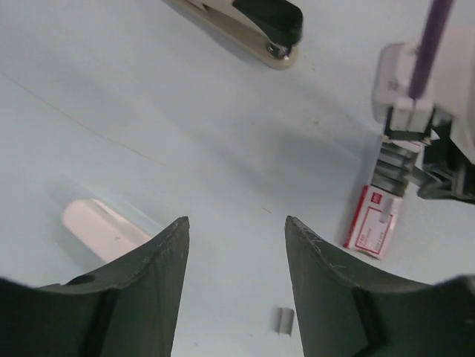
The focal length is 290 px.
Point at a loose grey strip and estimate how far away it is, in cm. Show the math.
Pixel: (284, 320)
Opposite edges: (284, 333), (287, 308)
Size in the image = √((287 − 284)² + (333 − 308)²) = 25 px
Actual size ≈ 2.6 cm
Depth = focal length × actual size / size in the image = 290 × 2.6 / 25 = 30.2 cm
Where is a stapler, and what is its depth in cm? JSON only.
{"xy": [255, 22], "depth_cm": 25.5}
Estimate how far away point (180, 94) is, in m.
0.297
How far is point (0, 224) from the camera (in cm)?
28.6
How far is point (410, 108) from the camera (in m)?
0.139
